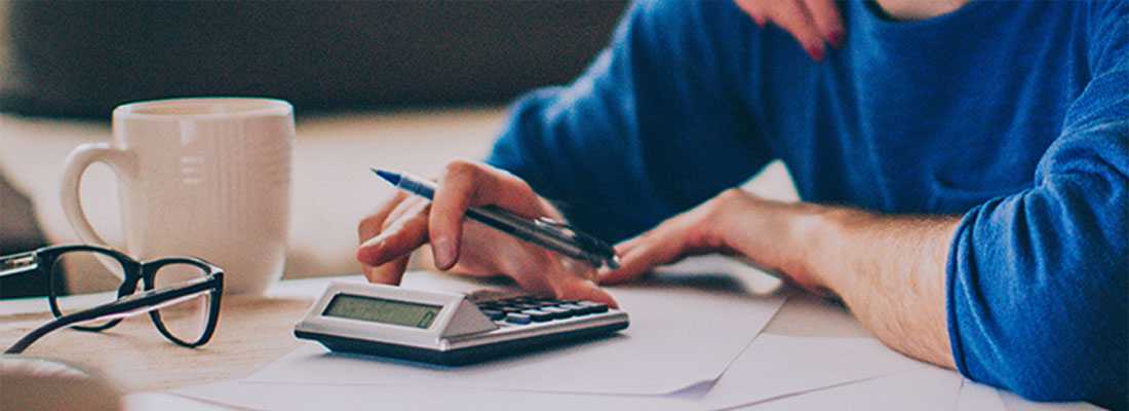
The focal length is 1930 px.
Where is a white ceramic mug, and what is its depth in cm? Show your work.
Position in the image: (198, 184)
Endpoints: (69, 157), (288, 202)
Size in the image = sqrt((288 - 69)**2 + (202 - 157)**2) = 224 px
Physical size ~ 11.5 cm
Distance = focal length * physical size / size in the image = 1930 * 11.5 / 224 = 99.1 cm
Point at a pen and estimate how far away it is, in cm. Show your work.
Position in the image: (520, 225)
Endpoints: (372, 169), (618, 261)
Size in the image = sqrt((618 - 372)**2 + (261 - 169)**2) = 263 px
Physical size ~ 13.8 cm
Distance = focal length * physical size / size in the image = 1930 * 13.8 / 263 = 101.3 cm
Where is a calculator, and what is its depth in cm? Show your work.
Position in the image: (450, 323)
Endpoints: (298, 323), (628, 323)
Size in the image = 628 - 298 = 330 px
Physical size ~ 15.1 cm
Distance = focal length * physical size / size in the image = 1930 * 15.1 / 330 = 88.3 cm
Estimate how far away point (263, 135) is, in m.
0.99
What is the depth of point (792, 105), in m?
1.23
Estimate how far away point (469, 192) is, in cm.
99.0
